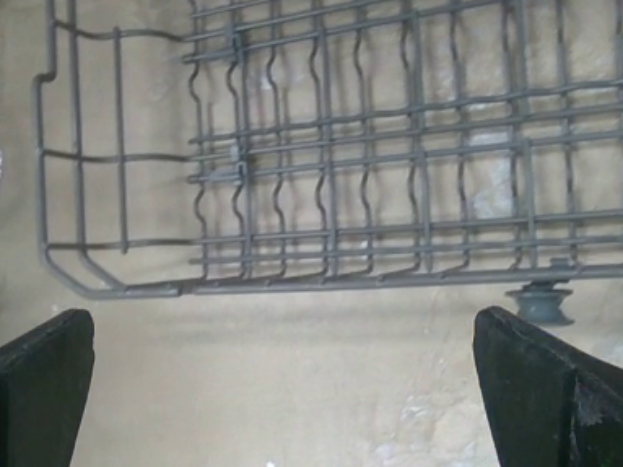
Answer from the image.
1. Is the rack seen at <440, 100> nearer the camera than the point at <12, 170>, or is it the reverse?
the rack seen at <440, 100>
2. I'd like the distance from the camera to the point at <544, 194>. A rough figure will do. Say it as you would aloud.
three hundred sixty-nine millimetres
3. Which has more distance from the camera: the point at <490, 365> or the point at <252, 422>?
the point at <252, 422>
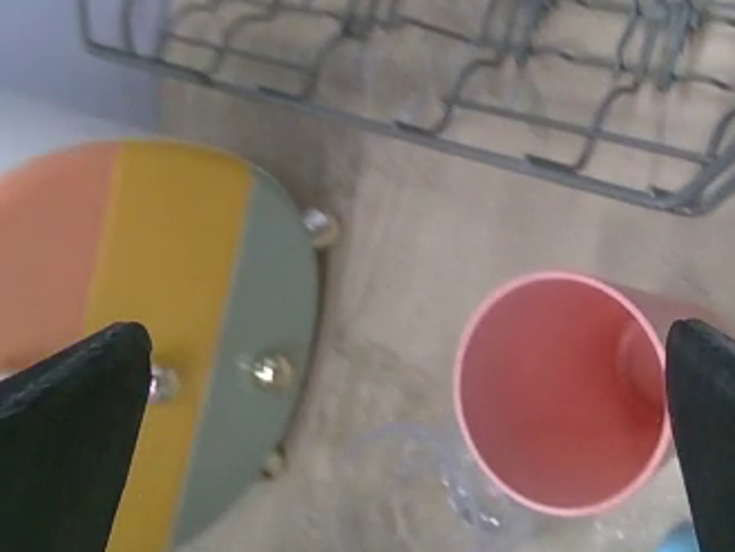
4. Is the salmon tumbler seen at <559, 396> nearer the camera than the point at <387, 153>, or is it the reverse?
the salmon tumbler seen at <559, 396>
5. I'd like the distance from the camera to the round cream cabinet seen at <18, 302>. A rough figure will do. Say it as you would aloud.
three hundred eighty-six millimetres
6. Which has more distance from the camera: the point at <226, 117> or the point at <68, 510>?
the point at <226, 117>
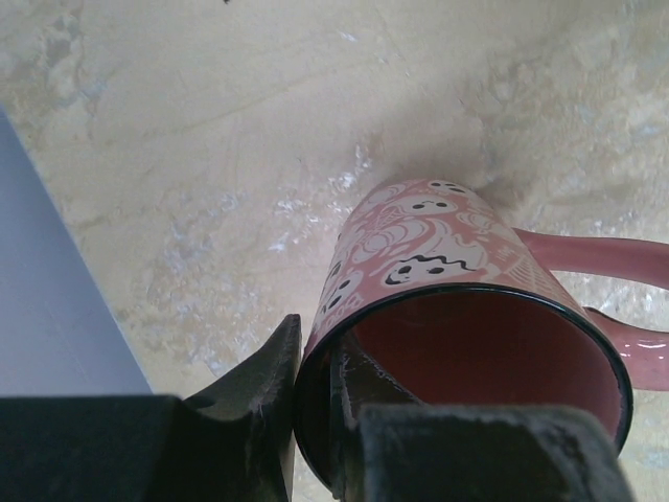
7. Is the point at <342, 361> nearer the camera than the point at <652, 66>, or is it the reverse?
the point at <342, 361>
8. I'd like the distance from the camera to the pink patterned mug seen at <439, 263>. A rough figure will do. Say it as you would aloud.
ninety-five millimetres
9. Which has more distance from the camera: the point at <368, 284> or the point at <241, 225>?
the point at <241, 225>
